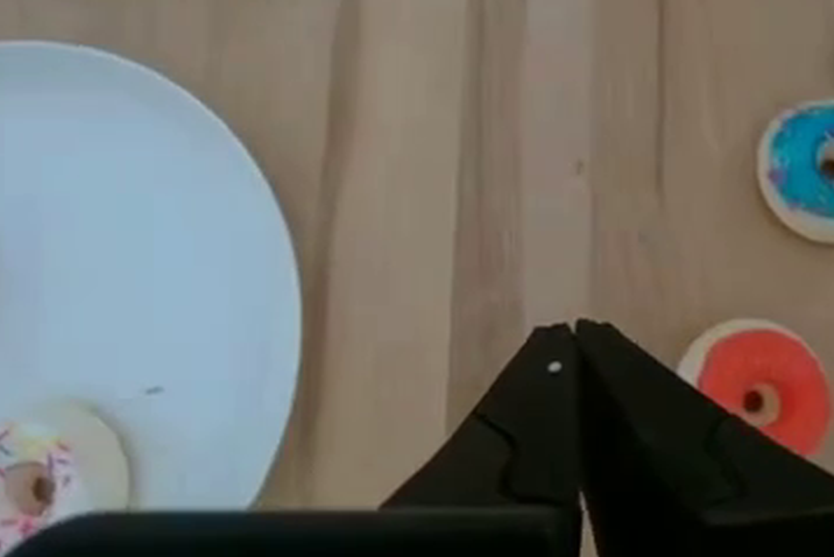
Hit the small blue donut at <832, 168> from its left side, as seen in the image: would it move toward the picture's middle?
No
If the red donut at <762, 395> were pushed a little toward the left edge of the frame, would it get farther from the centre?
No
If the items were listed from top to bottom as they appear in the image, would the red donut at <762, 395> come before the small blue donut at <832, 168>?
No
